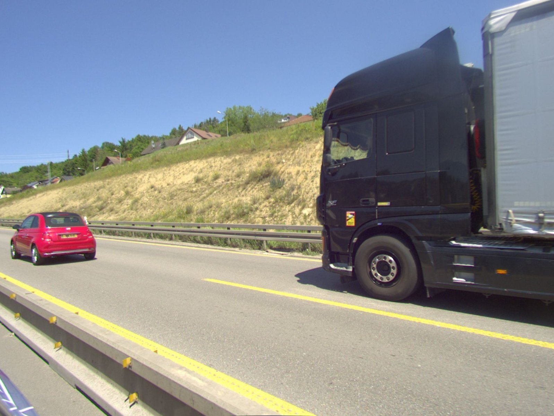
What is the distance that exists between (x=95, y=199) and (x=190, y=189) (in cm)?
1829

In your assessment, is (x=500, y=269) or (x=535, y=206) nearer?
(x=535, y=206)

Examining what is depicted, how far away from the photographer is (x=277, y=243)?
1307 centimetres

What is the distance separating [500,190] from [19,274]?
10.2 m

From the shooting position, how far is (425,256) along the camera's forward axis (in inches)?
241

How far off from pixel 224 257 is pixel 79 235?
408 cm

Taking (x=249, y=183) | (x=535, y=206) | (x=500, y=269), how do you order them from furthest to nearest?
(x=249, y=183) > (x=500, y=269) > (x=535, y=206)

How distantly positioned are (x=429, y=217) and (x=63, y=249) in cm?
844

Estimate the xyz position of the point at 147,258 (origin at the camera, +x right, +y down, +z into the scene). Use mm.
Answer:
(-4199, 1570, 11136)

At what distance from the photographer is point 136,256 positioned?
11.6 metres

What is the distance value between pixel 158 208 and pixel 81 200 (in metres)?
20.5

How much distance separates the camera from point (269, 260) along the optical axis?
1004 centimetres

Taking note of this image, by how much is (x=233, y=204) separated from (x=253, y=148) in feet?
31.5

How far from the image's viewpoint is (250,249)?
12.7 m

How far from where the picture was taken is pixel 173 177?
110ft

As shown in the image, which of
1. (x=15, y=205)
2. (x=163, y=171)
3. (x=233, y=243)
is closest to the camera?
(x=233, y=243)

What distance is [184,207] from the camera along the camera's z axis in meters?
25.0

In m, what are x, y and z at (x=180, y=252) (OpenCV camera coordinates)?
(-3.51, 1.56, 12.51)

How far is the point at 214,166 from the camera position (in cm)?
3100

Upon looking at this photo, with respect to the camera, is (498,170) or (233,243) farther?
(233,243)

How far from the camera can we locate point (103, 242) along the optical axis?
9.43m

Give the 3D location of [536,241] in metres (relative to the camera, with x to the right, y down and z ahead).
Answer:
(3.55, 0.45, 4.79)

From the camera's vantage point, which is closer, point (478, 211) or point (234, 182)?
point (478, 211)
